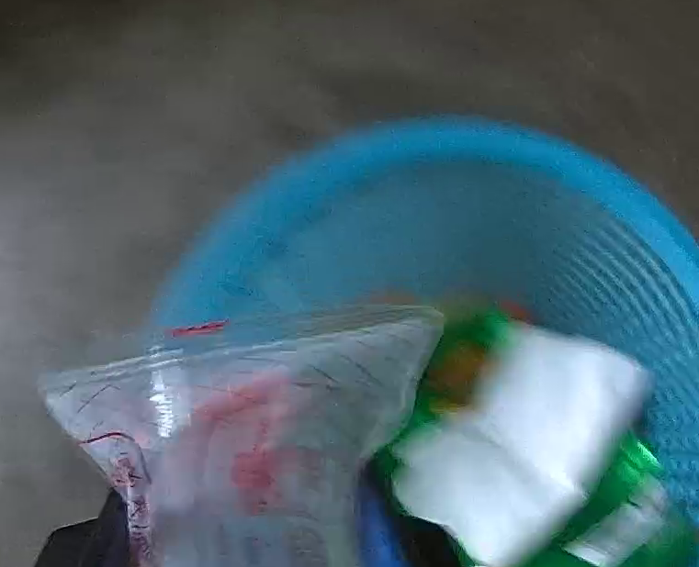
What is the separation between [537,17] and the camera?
544 mm

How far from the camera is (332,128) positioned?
0.52 metres

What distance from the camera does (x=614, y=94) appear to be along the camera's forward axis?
513mm

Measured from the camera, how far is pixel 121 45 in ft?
1.88

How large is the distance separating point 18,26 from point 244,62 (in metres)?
0.35

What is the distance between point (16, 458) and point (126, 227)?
0.24 meters

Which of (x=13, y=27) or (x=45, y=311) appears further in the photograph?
(x=13, y=27)

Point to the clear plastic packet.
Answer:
(249, 528)

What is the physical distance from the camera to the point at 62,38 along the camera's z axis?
0.59 metres

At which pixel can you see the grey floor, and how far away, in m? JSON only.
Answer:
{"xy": [146, 61], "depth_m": 0.562}

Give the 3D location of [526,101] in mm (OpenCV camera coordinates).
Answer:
(176, -178, 512)

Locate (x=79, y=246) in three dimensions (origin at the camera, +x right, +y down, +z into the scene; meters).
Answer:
(-0.256, -0.040, 0.496)

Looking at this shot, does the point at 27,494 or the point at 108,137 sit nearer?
the point at 27,494

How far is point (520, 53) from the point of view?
0.53 m

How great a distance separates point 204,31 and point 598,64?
42.3cm

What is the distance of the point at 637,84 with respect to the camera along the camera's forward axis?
0.52m

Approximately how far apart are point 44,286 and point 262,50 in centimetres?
32.7

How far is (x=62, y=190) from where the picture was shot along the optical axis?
1.695 ft

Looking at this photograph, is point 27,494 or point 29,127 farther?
point 29,127
